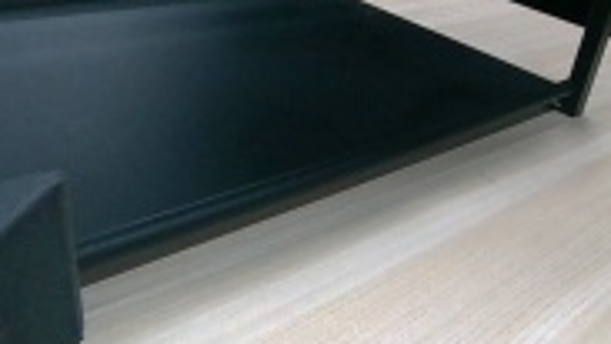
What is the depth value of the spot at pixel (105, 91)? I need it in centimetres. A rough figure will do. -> Approx. 31cm.
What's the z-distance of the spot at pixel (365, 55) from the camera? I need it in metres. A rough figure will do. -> Approx. 0.39m.
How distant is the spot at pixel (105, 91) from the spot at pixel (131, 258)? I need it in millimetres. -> Approx. 112mm.
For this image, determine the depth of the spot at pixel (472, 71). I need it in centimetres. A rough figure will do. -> Approx. 39cm.
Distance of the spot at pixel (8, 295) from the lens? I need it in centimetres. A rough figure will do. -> Approx. 8cm.
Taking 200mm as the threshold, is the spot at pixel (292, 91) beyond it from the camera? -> Yes.
